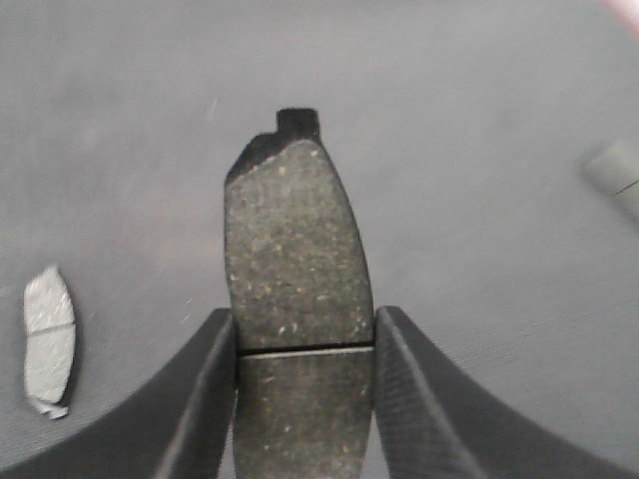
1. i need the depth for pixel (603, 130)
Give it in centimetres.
55.8 centimetres
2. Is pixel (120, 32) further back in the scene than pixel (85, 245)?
yes
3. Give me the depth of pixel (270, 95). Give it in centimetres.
53.2 centimetres
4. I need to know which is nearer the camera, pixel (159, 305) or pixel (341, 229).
pixel (341, 229)
